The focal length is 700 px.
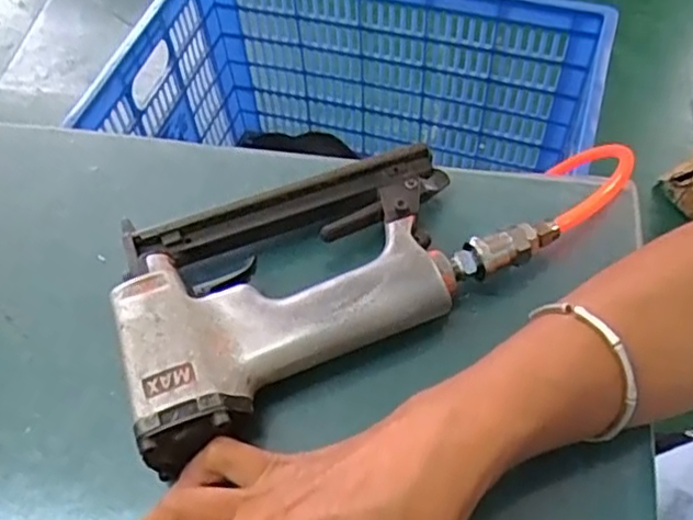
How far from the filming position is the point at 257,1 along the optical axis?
3.911ft

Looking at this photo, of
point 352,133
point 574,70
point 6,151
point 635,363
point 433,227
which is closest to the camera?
point 635,363

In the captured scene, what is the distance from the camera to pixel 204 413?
0.303 metres

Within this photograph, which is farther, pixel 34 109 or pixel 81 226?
pixel 34 109

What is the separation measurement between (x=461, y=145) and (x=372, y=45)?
0.867 ft

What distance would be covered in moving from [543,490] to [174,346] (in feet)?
0.590

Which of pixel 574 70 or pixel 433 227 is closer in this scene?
pixel 433 227

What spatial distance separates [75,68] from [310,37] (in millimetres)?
760

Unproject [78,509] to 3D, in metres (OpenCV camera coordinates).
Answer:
(-0.124, 0.115, 0.325)

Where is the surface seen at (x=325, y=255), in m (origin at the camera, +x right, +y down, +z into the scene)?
(-0.012, -0.003, 0.403)

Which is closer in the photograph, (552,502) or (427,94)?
(552,502)

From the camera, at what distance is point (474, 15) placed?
3.522ft

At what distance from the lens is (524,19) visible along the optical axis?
1041 millimetres

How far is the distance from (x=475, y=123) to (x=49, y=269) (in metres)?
0.997

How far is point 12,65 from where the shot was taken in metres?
1.707

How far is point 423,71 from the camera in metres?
1.217

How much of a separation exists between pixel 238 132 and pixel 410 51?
41.9 cm

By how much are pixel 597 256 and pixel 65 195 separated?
12.62 inches

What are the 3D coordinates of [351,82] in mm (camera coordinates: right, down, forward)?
(9, -324, 1284)

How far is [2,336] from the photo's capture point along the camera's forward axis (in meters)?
0.383

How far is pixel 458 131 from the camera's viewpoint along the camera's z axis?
1306 mm

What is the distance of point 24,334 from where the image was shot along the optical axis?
0.384 metres

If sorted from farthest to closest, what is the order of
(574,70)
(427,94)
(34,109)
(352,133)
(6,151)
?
(34,109), (352,133), (427,94), (574,70), (6,151)
